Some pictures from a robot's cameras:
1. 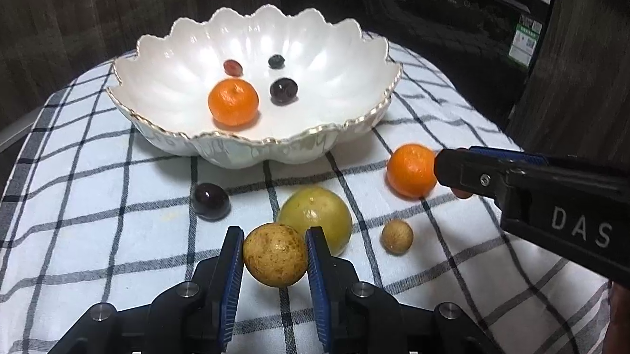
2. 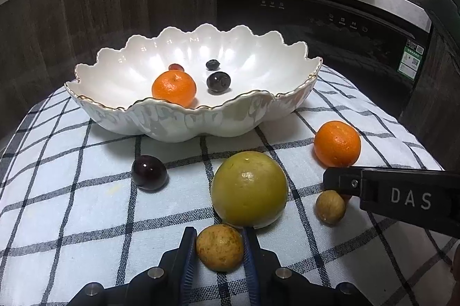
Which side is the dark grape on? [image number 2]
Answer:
left
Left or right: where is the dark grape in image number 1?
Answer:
left
